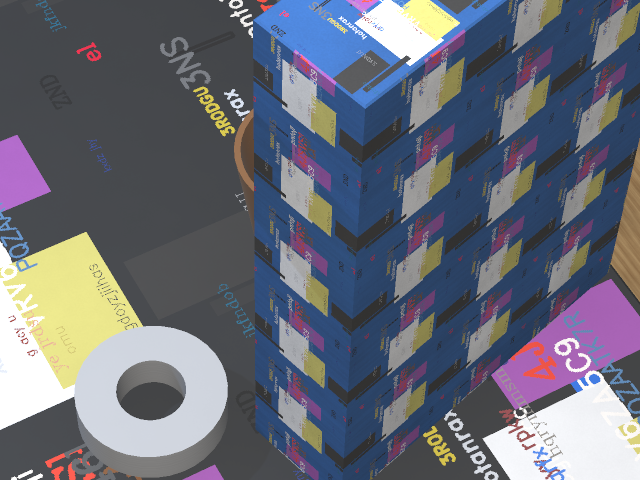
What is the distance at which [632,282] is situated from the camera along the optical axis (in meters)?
1.944

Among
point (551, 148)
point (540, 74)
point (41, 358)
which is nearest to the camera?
point (540, 74)

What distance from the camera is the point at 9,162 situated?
1.076m

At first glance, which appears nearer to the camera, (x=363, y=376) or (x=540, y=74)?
(x=540, y=74)

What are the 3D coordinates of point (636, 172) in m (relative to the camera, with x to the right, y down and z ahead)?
(0.299, -0.064, 2.017)

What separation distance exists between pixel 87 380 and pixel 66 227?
0.103 m

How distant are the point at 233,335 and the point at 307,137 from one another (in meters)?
0.258

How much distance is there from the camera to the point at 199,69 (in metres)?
1.113

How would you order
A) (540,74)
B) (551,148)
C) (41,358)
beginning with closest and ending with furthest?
(540,74) → (551,148) → (41,358)

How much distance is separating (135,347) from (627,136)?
0.246 meters

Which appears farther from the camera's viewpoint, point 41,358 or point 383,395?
point 41,358

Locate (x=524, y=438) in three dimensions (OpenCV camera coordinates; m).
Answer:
(0.095, 0.092, 0.989)

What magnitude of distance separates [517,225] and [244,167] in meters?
0.146

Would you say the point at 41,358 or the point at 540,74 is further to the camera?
the point at 41,358

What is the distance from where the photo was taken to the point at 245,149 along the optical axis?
3.267ft

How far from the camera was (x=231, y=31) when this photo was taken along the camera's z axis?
3.704 feet

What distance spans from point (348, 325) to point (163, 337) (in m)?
0.171

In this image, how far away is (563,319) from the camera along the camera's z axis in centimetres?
102.8

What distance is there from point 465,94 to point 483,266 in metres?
0.141

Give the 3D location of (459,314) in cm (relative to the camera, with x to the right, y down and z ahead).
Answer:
(6.0, 3.2, 92.6)

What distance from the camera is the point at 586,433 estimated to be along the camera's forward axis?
99.1 cm

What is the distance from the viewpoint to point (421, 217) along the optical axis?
828 millimetres

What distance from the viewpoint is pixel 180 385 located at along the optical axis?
3.258 ft
